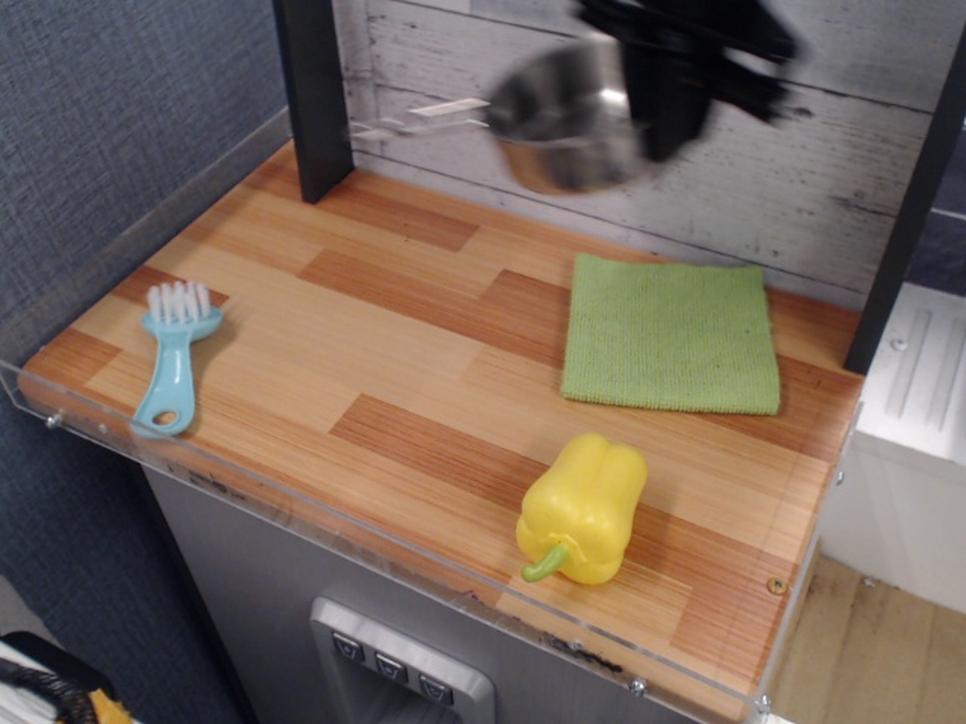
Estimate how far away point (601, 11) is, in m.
0.37
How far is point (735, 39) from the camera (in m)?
0.32
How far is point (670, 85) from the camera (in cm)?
34.5
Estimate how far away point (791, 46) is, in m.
0.31
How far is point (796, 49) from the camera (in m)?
0.31
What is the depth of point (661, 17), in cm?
33.1
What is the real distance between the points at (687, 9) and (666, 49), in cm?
3.0
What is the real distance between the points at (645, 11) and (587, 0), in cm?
3.2
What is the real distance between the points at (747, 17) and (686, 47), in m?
0.03
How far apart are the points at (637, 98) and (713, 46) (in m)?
0.04
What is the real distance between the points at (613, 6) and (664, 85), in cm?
4.5
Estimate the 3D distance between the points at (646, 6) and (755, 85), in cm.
4.9
